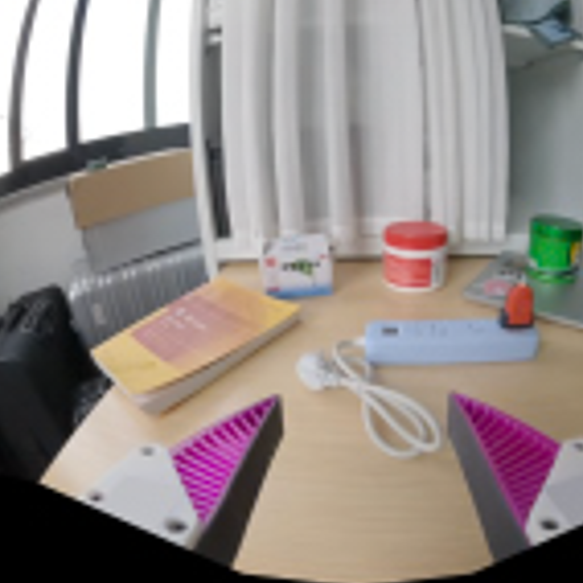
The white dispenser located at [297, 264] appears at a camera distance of 20.1 inches.
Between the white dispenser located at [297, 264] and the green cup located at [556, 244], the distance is 15.0 inches.
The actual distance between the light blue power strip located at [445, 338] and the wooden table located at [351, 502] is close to 7.6 inches.
